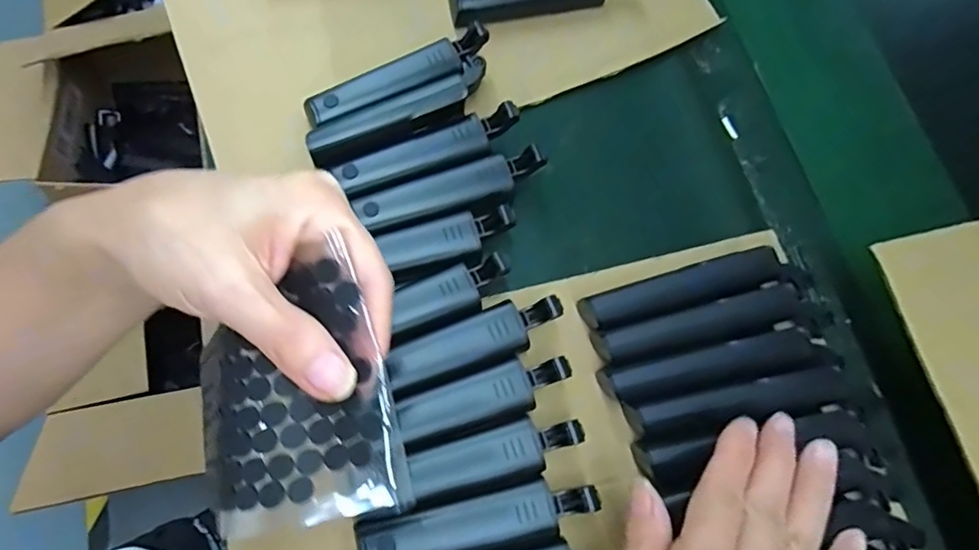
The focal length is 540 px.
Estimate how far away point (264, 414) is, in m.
0.205
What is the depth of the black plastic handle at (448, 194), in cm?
36.5
